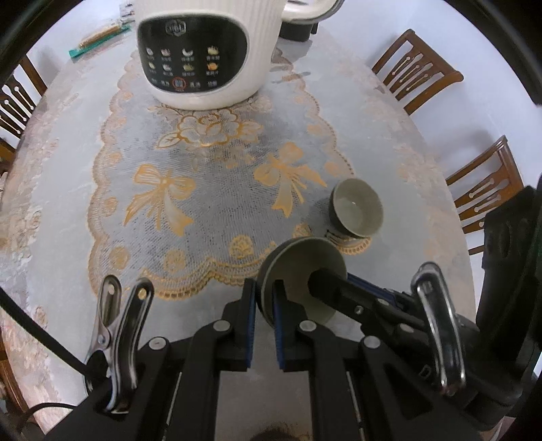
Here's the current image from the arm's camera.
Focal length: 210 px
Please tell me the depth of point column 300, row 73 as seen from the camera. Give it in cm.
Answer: Approximately 27.3 cm
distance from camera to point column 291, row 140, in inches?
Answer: Approximately 8.7 in
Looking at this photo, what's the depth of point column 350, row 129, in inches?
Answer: Approximately 9.8 in
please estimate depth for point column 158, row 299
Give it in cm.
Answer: Approximately 15.2 cm
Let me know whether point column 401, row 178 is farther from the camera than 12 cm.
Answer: Yes
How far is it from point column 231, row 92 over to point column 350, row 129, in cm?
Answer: Approximately 17.2 cm
